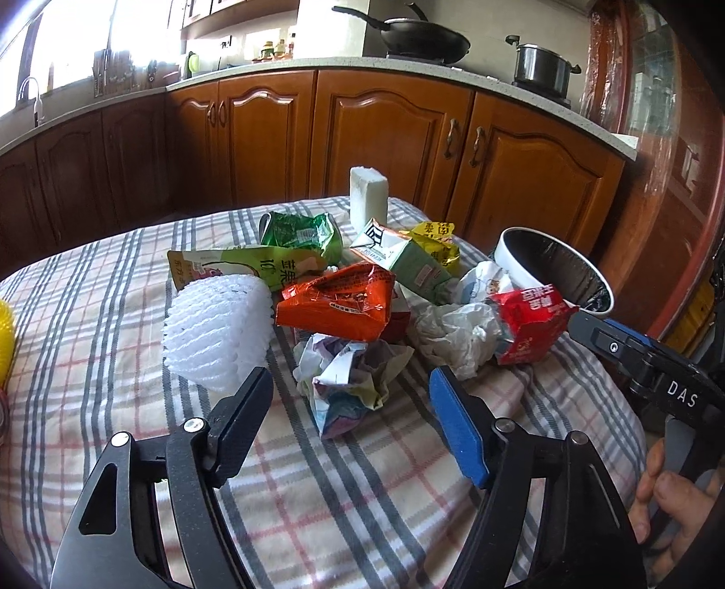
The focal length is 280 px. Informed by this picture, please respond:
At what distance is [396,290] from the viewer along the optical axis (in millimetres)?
211

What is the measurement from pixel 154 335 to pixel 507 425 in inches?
9.33

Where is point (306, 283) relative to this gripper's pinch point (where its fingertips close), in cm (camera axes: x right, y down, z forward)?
(-2.4, -4.3, 2.8)

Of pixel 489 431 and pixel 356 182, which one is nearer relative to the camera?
pixel 489 431

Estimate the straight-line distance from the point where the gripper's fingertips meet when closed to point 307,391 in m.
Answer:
0.047

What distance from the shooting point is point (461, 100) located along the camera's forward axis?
0.532m

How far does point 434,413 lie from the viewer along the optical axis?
168 millimetres

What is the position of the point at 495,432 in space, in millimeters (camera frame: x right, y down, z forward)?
(44, 41, 70)

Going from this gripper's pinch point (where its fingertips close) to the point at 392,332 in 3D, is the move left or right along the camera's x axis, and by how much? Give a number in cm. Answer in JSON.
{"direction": "right", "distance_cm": 3.1}

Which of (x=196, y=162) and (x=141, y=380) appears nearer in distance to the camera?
(x=141, y=380)

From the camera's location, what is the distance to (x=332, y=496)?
0.122 meters

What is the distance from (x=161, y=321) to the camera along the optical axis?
0.198m

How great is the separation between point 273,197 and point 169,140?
75.1cm

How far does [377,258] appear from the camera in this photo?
205 millimetres

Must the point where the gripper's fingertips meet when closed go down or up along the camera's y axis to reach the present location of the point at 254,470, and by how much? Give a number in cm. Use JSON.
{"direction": "down", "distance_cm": 6.1}

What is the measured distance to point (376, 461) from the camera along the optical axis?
140 millimetres

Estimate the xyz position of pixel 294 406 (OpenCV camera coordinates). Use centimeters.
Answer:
(-3.4, 6.8, 16.4)

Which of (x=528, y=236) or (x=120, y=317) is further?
(x=528, y=236)

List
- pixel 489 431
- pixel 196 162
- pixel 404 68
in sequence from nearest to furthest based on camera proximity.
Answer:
pixel 489 431 < pixel 404 68 < pixel 196 162

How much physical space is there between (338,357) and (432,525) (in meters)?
0.106

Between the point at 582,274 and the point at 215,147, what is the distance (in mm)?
1259

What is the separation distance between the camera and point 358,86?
61.8 cm

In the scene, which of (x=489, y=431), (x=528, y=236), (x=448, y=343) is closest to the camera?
(x=489, y=431)

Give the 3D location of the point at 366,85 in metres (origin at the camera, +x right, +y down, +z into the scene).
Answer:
(0.047, -0.585, 0.609)

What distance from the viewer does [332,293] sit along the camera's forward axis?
15.7cm

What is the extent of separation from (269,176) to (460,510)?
3.431 ft

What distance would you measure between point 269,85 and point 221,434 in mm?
1006
